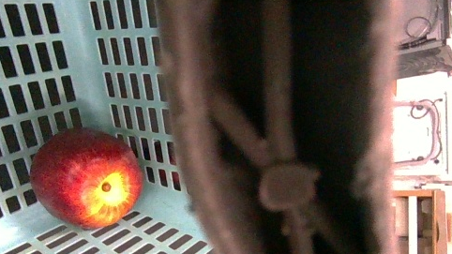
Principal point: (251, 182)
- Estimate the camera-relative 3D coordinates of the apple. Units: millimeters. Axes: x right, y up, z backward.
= (-121, 3, -272)
